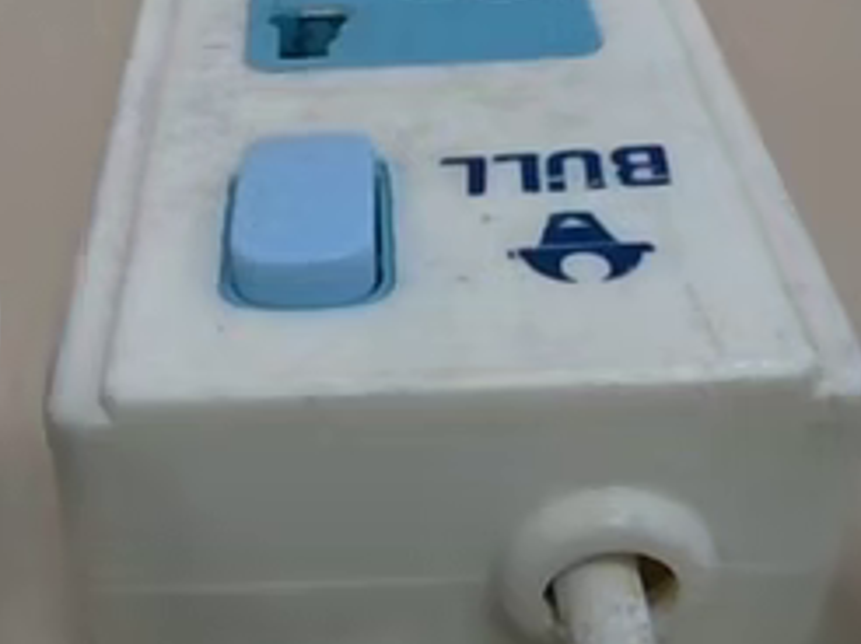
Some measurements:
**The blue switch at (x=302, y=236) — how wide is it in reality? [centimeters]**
1.1 cm

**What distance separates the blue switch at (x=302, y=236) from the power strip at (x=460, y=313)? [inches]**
0.5 in

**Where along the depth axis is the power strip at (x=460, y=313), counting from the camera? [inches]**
4.0 in

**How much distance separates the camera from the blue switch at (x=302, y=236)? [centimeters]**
9.7 cm

